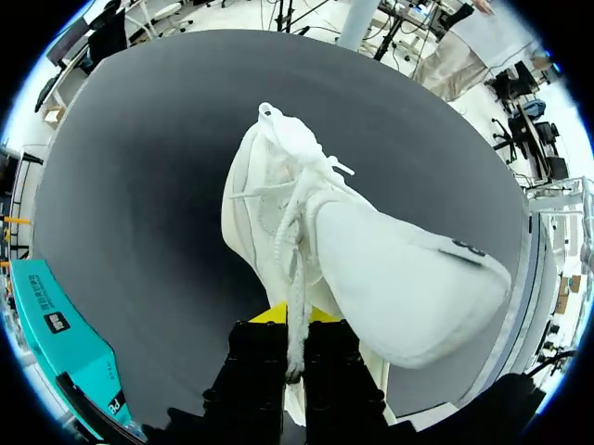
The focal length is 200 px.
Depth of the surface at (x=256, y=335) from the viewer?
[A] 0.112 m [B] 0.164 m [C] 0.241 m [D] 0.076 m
D
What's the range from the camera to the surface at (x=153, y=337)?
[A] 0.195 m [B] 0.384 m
A
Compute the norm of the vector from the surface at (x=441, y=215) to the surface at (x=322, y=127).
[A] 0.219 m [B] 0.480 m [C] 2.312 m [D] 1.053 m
A
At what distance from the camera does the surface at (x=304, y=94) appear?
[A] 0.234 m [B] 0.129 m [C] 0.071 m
A
